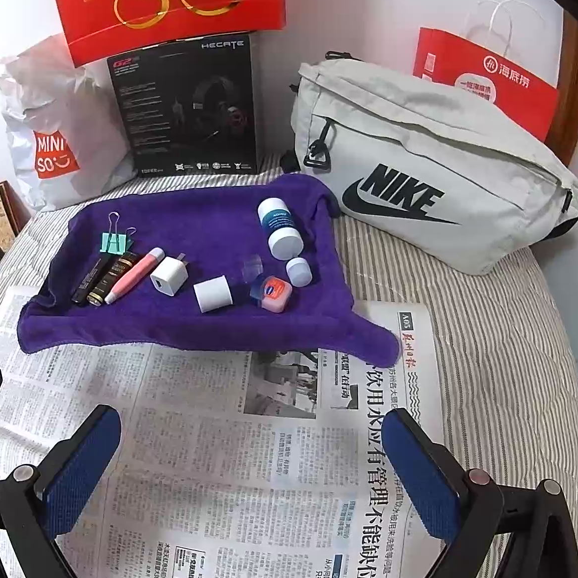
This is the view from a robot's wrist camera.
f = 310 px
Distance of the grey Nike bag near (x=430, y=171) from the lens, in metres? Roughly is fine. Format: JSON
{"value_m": 0.26}
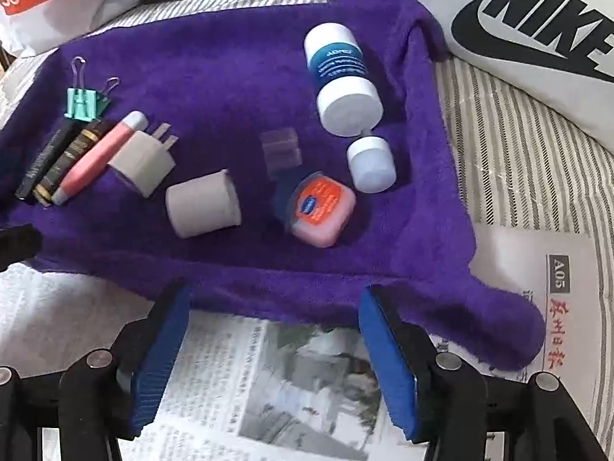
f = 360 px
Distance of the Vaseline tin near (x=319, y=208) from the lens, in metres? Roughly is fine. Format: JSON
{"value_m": 0.16}
